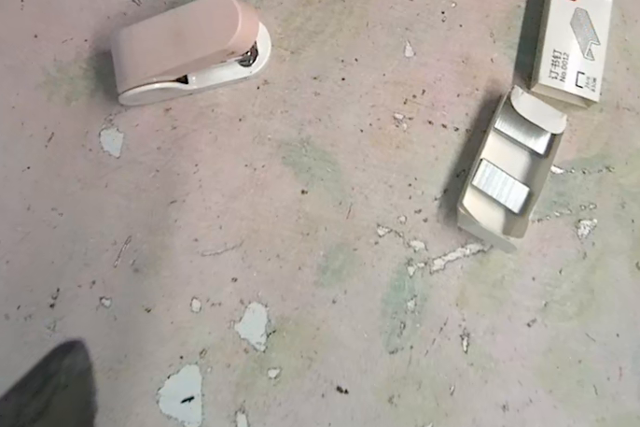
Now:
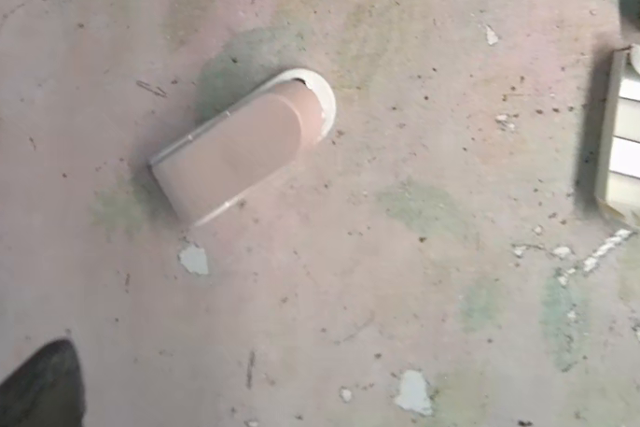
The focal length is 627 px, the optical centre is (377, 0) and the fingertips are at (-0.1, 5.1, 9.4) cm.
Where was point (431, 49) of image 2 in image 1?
[358, 44]
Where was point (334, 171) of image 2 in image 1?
[250, 110]
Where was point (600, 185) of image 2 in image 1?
[462, 196]
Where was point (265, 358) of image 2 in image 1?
[138, 246]
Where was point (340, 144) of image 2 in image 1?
[263, 91]
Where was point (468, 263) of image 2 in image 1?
[336, 226]
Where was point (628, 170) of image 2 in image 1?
[489, 191]
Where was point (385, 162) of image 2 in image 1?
[294, 117]
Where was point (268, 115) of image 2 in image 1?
[217, 6]
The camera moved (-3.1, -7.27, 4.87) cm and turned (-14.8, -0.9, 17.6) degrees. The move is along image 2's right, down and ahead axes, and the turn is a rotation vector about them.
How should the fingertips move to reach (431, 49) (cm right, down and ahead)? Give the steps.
In image 1: (358, 44)
Lens distortion: small
Without the rotation = (358, 44) rotated by (14.8, 0.9, -17.6) degrees = (357, -115)
Disparity in y = -115 - 49 = -164 px
Pixels from centre = -115 - 0 = -115 px
Depth = (focal length × move down - pixels from centre × move ahead) / disparity = (627 × (-7.27) - (-115) × 4.87) / (-164) = (-4558.29 - (-560.05)) / (-164) = -3998.24 / (-164) = 24.4 cm
Right of the camera = (x - centre x) × depth / focal length = (431 - 377) × 24.4 / 627 = 2.1 cm
Down from the camera = (y - centre y) × depth / focal length = (49 - 0) × 24.4 / 627 = 1.9 cm
Offset = (right, down, depth) - fingertips = (2.1, 1.9, 24.4) - (-0.1, 5.1, 9.4) = (2.2, -3.2, 15.0) cm
Between the fingers? no
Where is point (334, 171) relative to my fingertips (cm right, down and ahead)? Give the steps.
In image 1: (250, 110)
Lens distortion: small
Without the rotation = (250, 110) rotated by (14.8, 0.9, -17.6) degrees = (276, -20)
Disparity in y = -20 - 171 = -191 px
Pixels from centre = -20 - 0 = -20 px
Depth = (focal length × move down - pixels from centre × move ahead) / disparity = (627 × (-7.27) - (-20) × 4.87) / (-191) = (-4558.29 - (-97.4)) / (-191) = -4460.89 / (-191) = 23.4 cm
Right of the camera ≈ -1.6 cm
Down from the camera ≈ 5.9 cm
Offset = (right, down, depth) - fingertips = (-1.6, 5.9, 23.4) - (-0.1, 5.1, 9.4) = (-1.5, 0.8, 14.0) cm
Between the fingers? no
